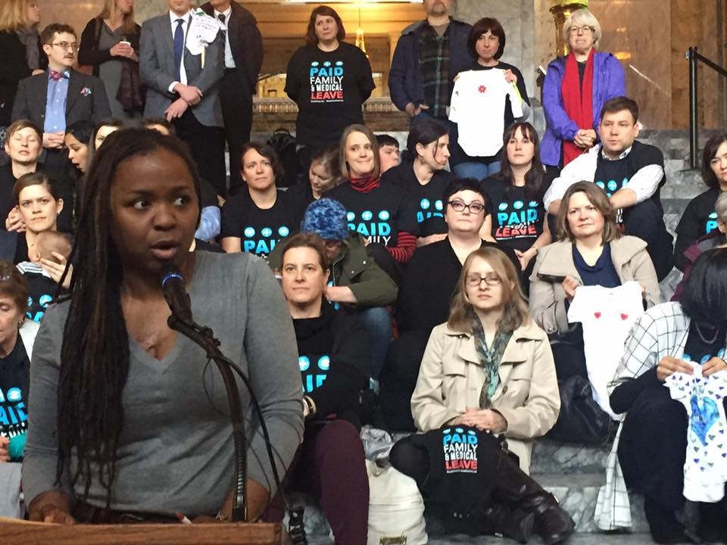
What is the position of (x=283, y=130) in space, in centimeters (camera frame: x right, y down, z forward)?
(-53, -94, 867)

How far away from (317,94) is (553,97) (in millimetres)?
1461

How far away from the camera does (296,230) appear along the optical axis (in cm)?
660

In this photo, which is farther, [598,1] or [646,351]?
[598,1]

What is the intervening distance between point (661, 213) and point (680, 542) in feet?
7.76

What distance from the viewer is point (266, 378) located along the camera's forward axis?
2311mm

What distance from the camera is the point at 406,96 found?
327 inches

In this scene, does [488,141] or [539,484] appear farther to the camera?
[488,141]

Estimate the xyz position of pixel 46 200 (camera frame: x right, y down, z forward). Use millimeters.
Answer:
(-1483, -335, 6109)

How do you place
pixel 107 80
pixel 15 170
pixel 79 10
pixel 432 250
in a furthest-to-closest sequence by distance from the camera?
pixel 79 10
pixel 107 80
pixel 15 170
pixel 432 250

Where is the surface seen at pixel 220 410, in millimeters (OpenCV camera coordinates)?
(-244, 236, 2232)

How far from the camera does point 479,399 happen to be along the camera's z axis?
507 cm

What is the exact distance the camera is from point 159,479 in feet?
7.38

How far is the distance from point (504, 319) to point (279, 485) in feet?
10.1

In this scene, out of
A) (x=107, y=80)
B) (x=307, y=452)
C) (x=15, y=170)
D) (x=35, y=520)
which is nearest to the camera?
(x=35, y=520)

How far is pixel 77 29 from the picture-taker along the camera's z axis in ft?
38.3

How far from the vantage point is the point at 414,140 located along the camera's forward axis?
7.11 m

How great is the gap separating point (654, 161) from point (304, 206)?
1835 mm

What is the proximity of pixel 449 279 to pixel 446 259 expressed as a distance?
0.37ft

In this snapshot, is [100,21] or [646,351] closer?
[646,351]

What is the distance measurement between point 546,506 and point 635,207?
2311 millimetres

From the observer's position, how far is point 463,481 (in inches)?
185

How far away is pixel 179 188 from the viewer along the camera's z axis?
2201 mm
